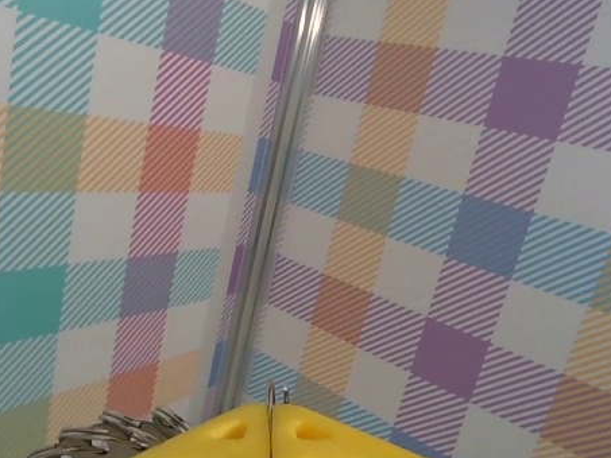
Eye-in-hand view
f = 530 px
pixel (468, 317) z distance from camera (cm):
72
distance the metal corner post near (282, 166) to pixel (84, 380) (cm):
43
farther object (the metal corner post near (282, 166) | pixel (436, 58)):
metal corner post near (282, 166)
camera range to pixel (472, 35) (cm):
69
pixel (26, 191) distance to camera (cm):
53
